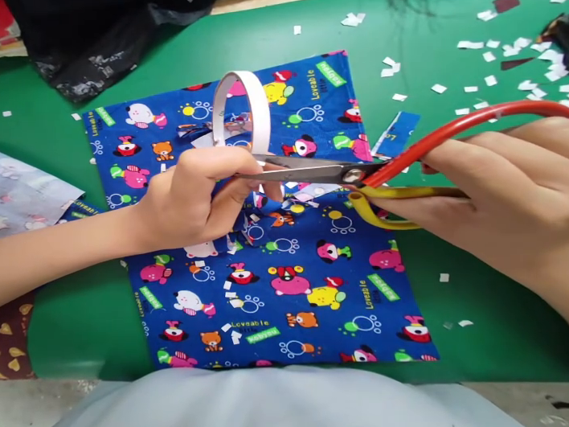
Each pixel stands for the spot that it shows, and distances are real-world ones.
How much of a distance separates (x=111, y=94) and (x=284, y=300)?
10.57 inches

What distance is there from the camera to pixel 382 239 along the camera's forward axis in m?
0.230

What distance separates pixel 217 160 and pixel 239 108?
4.60 inches

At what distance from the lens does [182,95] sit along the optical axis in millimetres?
174

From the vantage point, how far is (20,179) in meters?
0.150

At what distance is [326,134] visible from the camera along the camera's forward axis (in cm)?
20.1

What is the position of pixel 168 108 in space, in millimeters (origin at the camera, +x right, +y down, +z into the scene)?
(-87, -110, 175)

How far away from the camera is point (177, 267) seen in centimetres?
20.9

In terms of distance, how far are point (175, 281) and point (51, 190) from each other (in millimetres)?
147

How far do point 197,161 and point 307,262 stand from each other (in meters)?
0.160

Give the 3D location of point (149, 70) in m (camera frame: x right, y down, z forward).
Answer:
(-0.104, -0.155, 0.169)

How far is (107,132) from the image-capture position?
0.171 m

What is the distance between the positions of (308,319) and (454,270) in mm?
121

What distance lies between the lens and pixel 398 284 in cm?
23.9

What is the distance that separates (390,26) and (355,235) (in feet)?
0.674

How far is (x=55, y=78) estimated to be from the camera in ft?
0.505

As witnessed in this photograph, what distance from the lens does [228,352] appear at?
0.749ft

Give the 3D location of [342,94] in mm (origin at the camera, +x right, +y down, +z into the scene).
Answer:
(41, -113, 193)
